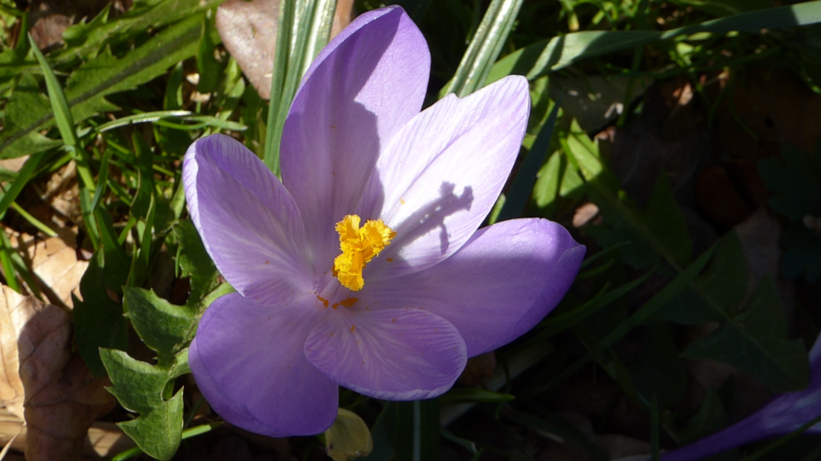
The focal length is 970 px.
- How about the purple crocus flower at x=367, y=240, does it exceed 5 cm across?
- yes
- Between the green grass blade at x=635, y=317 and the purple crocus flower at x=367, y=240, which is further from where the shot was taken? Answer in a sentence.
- The green grass blade is more distant.
